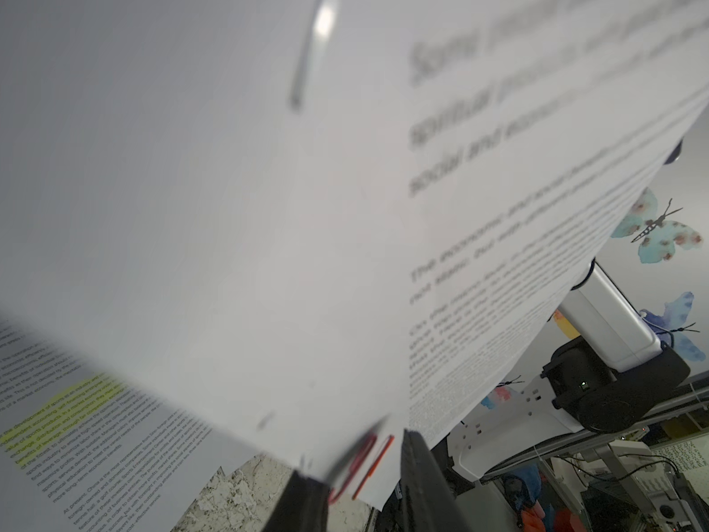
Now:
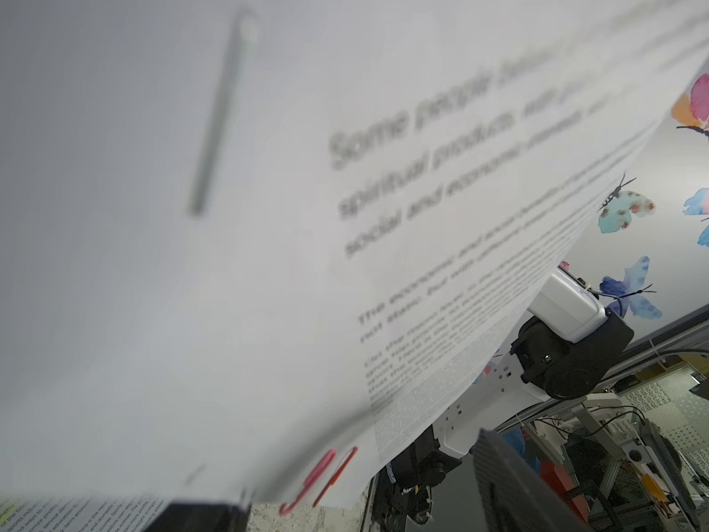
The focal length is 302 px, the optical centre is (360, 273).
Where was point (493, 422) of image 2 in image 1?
[512, 444]
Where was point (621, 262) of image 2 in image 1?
[661, 296]
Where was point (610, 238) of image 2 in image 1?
[651, 269]
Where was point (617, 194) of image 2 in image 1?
[661, 224]
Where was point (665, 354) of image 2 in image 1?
[708, 401]
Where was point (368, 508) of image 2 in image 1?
[371, 520]
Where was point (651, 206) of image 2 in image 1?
[698, 239]
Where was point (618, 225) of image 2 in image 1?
[660, 256]
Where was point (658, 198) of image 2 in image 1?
[706, 232]
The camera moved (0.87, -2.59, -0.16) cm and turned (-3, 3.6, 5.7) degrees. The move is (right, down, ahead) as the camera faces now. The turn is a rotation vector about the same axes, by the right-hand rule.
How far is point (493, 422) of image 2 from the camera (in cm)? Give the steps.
Match in image 1: (512, 444)
Lens distortion: small, but non-square pixels can throw off triangulation
Depth by eye ≈ 44.5 cm
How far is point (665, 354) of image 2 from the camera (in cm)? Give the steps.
Match in image 1: (708, 401)
Lens distortion: small, but non-square pixels can throw off triangulation
Depth by eye ≈ 63.9 cm
